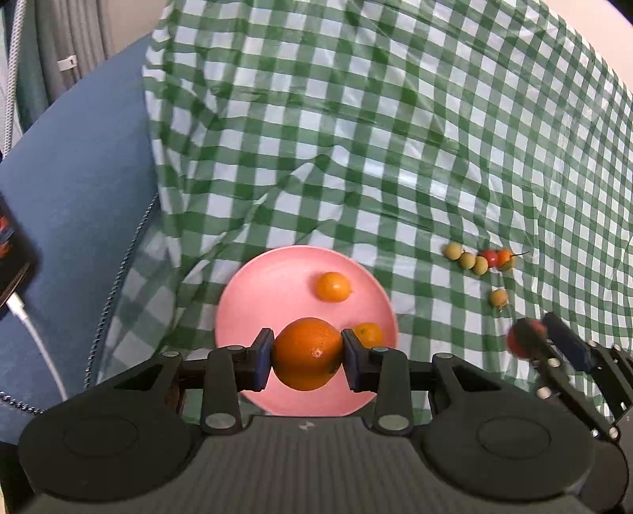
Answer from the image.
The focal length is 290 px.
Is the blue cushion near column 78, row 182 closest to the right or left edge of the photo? Left.
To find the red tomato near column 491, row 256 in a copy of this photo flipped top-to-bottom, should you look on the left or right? Right.
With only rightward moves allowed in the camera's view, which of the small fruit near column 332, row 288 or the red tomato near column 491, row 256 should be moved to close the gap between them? The small fruit.
